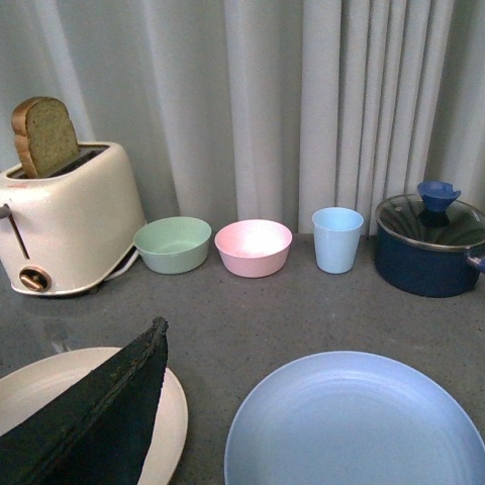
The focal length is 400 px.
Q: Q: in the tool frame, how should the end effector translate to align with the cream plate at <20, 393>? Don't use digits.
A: Left by twenty-eight centimetres, then down by twenty-five centimetres
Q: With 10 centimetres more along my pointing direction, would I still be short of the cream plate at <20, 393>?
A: Yes
